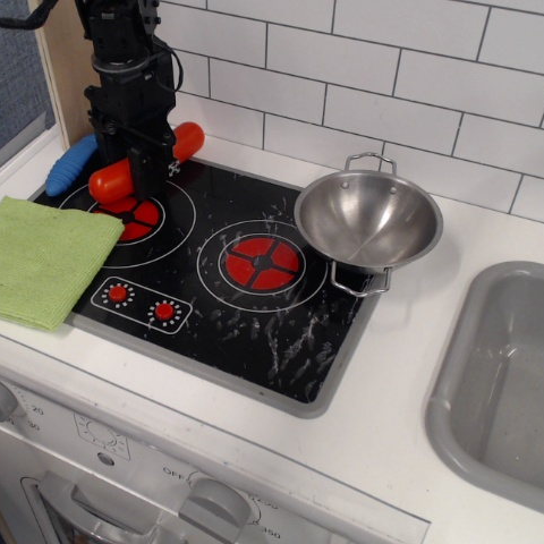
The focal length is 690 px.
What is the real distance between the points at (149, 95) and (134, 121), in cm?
2.1
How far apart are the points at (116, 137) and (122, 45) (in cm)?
8.8
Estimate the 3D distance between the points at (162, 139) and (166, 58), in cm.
6.0
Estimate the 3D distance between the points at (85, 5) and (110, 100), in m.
0.067
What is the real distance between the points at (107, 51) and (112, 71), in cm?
1.4
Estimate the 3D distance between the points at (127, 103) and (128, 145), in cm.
4.5
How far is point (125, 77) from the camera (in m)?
0.470
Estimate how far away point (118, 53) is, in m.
0.463
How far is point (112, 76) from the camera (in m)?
0.475
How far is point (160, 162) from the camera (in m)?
0.498
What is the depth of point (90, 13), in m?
0.446
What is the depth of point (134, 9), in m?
0.452
